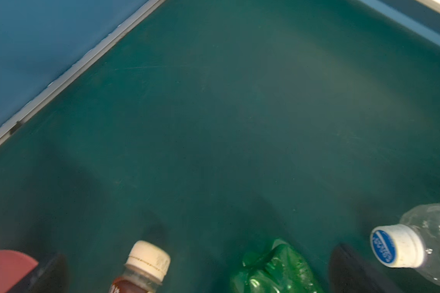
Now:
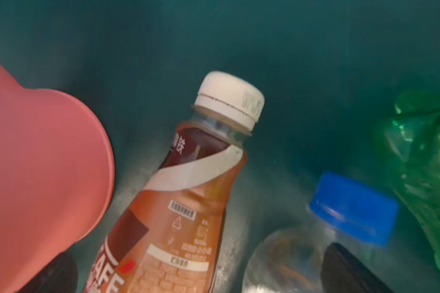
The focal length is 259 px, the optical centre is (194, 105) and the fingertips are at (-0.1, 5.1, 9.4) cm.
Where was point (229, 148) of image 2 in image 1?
out of view
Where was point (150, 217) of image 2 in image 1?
out of view
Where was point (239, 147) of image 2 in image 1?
out of view
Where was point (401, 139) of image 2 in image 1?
[242, 283]
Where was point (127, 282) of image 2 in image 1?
out of view
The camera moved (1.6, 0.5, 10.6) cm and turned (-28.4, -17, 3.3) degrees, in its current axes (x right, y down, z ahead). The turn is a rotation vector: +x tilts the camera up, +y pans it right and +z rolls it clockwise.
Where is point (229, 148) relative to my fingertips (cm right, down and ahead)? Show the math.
Same point in image 1: out of view, so can't triangulate
Estimated depth ≈ 10.9 cm
Right of the camera = (x - centre x) × depth / focal length = (229 - 194) × 10.9 / 259 = 1.5 cm
Down from the camera = (y - centre y) × depth / focal length = (148 - 105) × 10.9 / 259 = 1.8 cm
Offset = (right, down, depth) - fingertips = (1.5, 1.8, 10.9) - (-0.1, 5.1, 9.4) = (1.6, -3.3, 1.5) cm
Between the fingers? no
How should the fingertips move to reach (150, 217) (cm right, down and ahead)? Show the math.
Same point in image 1: out of view, so can't triangulate
Estimated depth ≈ 10.4 cm
Right of the camera ≈ -1.7 cm
Down from the camera ≈ 4.2 cm
Offset = (right, down, depth) - fingertips = (-1.7, 4.2, 10.4) - (-0.1, 5.1, 9.4) = (-1.6, -0.9, 1.0) cm
Between the fingers? maybe
